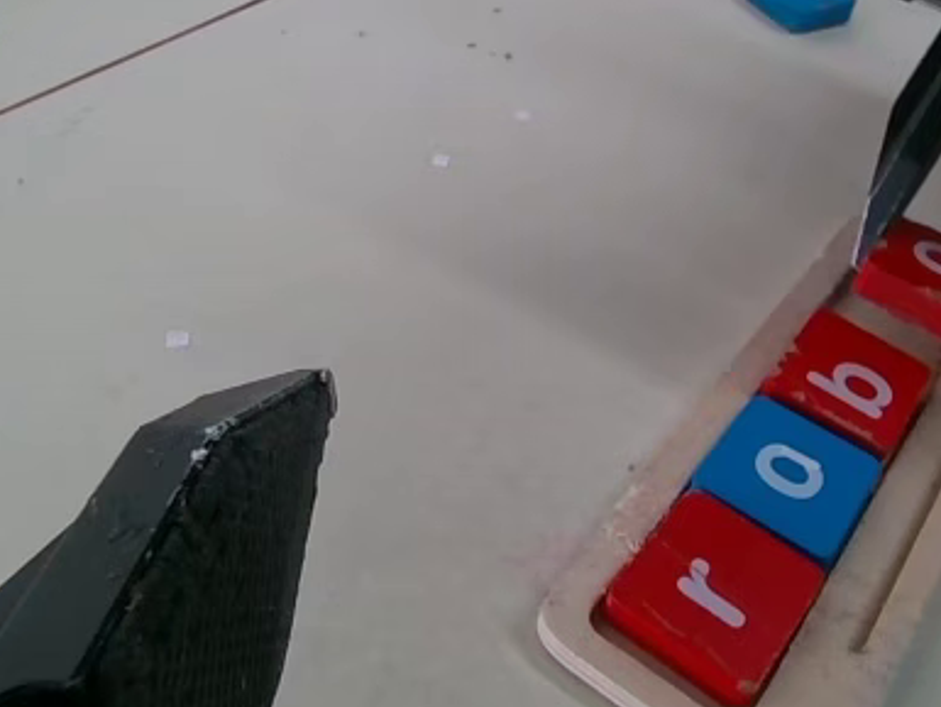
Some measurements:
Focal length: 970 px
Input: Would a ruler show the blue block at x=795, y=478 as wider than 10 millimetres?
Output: yes
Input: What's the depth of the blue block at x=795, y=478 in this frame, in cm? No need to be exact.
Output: 19
